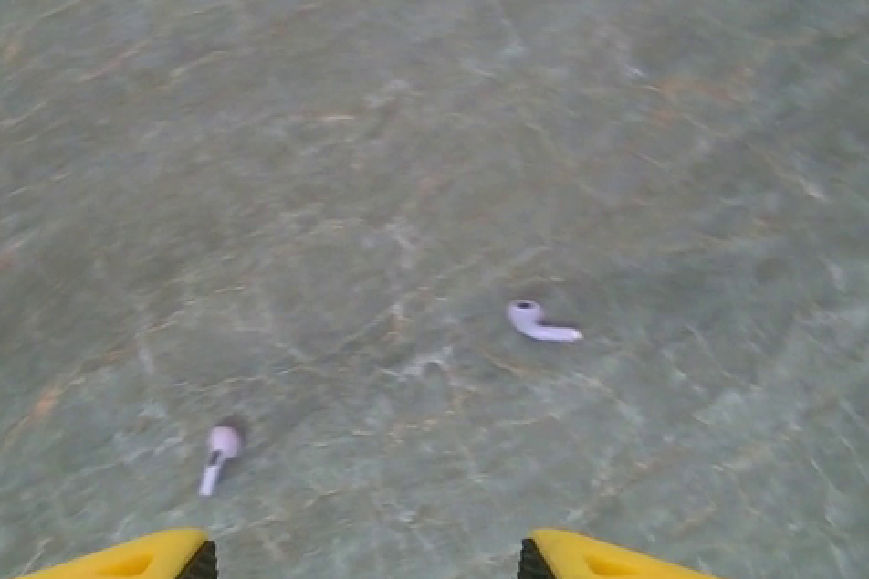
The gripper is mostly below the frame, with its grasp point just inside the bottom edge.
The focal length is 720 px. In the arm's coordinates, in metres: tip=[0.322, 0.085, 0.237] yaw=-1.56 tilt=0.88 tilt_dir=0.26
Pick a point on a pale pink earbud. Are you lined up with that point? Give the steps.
Pale pink earbud: pixel (225, 441)
Going straight down, the gripper lands at: (522, 577)
Error right in the image: about -0.130 m
Error up in the image: about 0.061 m
Image right, in the arm's axes = (cos(yaw), sin(yaw)) = (cos(-1.56), sin(-1.56)) = (0.011, -1.000)
Image up, in the arm's axes = (-sin(yaw), cos(yaw)) = (1.000, 0.011)
Move = error right * image right + error up * image up = -0.130 * (0.011, -1.000) + 0.061 * (1.000, 0.011) = (0.060, 0.131) m
New position = tip + move = (0.322, 0.085) + (0.060, 0.131) = (0.382, 0.216) m
Length of the move = sqrt(0.060^2 + 0.131^2) = 0.144 m
Lined up (within 0.02 m)? 0.144 >= 0.02, so no
